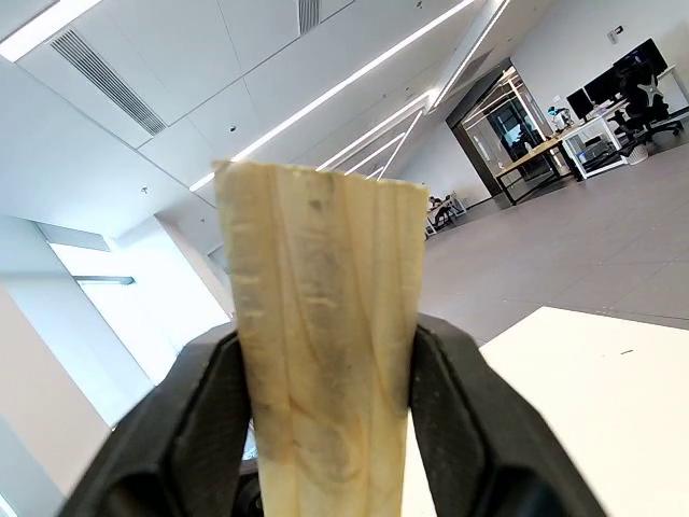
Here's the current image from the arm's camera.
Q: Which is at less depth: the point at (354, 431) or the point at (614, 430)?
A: The point at (354, 431).
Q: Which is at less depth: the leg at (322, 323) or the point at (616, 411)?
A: The leg at (322, 323).
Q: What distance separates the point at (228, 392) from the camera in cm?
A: 7.3 centimetres, roughly.
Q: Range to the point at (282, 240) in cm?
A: I'd say 7.0 centimetres.
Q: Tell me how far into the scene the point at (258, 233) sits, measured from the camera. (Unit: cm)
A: About 6.9 centimetres from the camera.
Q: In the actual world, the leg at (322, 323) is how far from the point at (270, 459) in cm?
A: Straight line: 3.9 centimetres.
